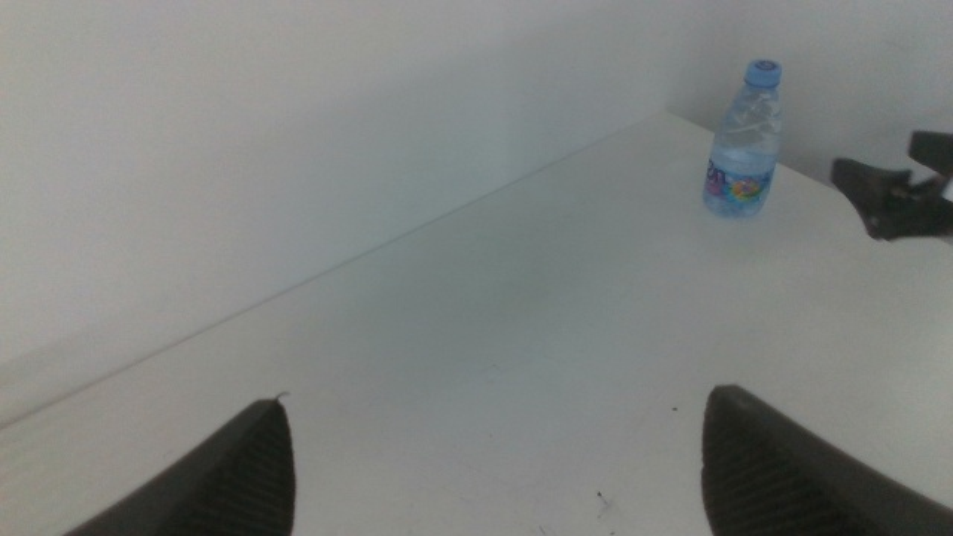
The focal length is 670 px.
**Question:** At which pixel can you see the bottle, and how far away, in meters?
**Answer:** (743,142), 0.67 m

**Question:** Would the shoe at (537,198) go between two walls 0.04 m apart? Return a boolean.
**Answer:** not in frame

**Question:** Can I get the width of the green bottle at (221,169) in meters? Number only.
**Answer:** green bottle not found

